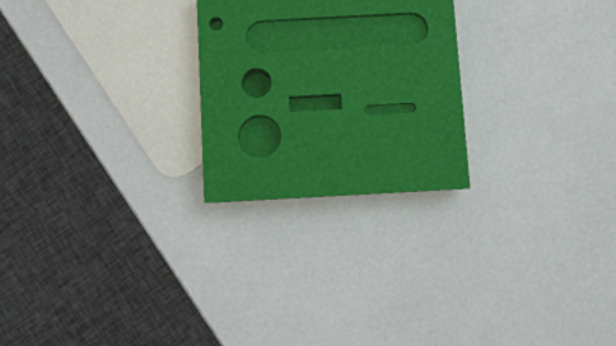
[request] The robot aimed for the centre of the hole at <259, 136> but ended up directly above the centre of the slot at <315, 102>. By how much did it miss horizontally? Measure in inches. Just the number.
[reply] 2
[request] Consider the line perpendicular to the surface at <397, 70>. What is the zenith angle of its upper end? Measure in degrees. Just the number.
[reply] 0
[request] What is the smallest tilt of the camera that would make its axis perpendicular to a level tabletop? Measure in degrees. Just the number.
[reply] 3
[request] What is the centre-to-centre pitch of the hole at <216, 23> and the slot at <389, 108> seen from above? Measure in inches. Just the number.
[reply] 5
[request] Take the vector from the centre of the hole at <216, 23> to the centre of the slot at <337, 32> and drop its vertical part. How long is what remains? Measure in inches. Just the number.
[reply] 3
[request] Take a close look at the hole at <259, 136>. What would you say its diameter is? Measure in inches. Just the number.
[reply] 1
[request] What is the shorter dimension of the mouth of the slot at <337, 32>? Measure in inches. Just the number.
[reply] 1
